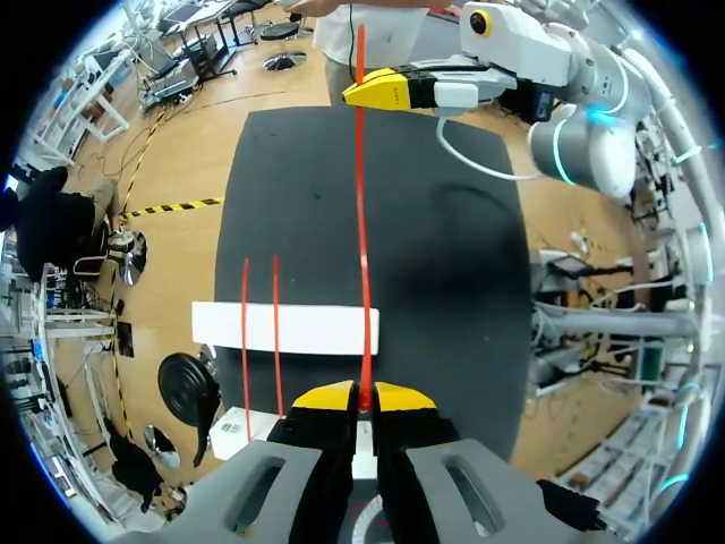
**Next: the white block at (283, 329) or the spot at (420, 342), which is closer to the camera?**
white block at (283, 329)

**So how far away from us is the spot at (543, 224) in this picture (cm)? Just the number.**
141.6

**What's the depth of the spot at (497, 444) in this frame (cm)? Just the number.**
43.4

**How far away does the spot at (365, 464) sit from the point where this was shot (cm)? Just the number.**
29.3

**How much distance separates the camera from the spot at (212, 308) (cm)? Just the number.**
29.1

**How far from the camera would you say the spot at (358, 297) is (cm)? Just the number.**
42.7

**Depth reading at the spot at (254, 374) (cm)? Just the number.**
38.9

